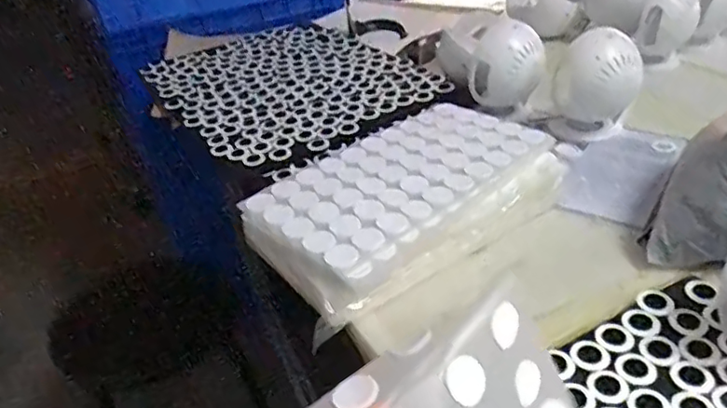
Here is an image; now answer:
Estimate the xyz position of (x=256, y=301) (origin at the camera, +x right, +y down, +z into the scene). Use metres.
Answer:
(-0.105, 0.096, 0.580)

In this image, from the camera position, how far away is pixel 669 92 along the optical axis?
92.6 centimetres

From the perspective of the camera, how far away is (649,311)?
0.48 m

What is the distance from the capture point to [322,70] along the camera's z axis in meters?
0.92

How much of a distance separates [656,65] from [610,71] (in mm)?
276

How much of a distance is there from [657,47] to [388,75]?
0.40m

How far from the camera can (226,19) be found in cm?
121.1

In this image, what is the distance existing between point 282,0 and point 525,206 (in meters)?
0.84

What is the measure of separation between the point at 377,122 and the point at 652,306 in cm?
41.7

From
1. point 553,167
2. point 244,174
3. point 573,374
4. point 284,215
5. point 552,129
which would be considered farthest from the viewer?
point 552,129

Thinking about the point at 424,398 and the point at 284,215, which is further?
the point at 284,215

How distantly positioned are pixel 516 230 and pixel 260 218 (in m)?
0.26

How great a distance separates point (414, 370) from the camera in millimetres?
223

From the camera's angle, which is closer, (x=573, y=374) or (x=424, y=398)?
(x=424, y=398)

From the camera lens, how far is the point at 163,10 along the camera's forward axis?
3.562 feet

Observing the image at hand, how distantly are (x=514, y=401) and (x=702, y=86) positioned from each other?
867 millimetres

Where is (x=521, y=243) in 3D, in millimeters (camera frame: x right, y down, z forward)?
(159, 40, 593)

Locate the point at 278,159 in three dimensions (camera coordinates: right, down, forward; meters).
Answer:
(-0.107, -0.055, 0.736)

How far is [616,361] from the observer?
44.6 cm

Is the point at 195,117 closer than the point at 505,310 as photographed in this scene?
No

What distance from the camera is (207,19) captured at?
117.5 cm

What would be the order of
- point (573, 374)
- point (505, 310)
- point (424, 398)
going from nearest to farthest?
point (424, 398) < point (505, 310) < point (573, 374)

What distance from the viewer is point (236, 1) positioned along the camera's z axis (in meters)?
1.20
